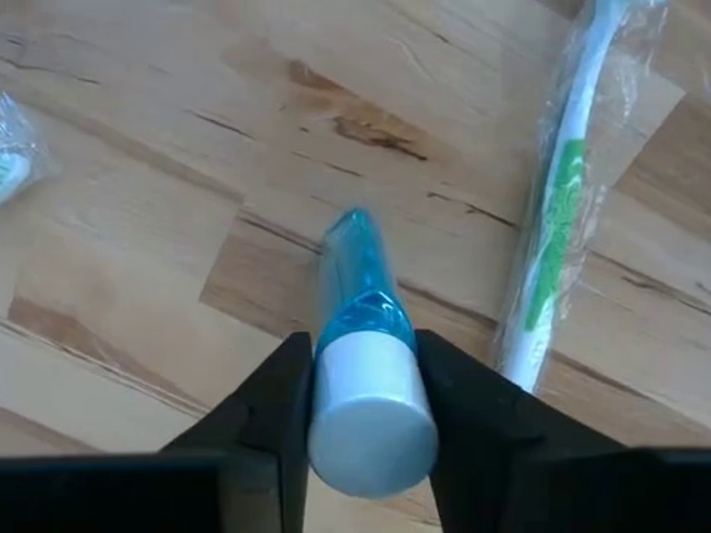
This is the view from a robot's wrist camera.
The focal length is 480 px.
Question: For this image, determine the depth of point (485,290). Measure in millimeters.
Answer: Somewhere near 168 millimeters.

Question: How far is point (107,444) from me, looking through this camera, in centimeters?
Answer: I'd say 19.8 centimeters.

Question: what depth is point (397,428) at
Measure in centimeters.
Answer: Point (397,428) sits about 7.6 centimeters away.

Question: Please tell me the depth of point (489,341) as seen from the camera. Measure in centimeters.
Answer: I'd say 17.6 centimeters.

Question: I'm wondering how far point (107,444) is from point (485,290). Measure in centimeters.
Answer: My estimate is 16.8 centimeters.

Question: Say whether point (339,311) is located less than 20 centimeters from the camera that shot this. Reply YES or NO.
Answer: YES

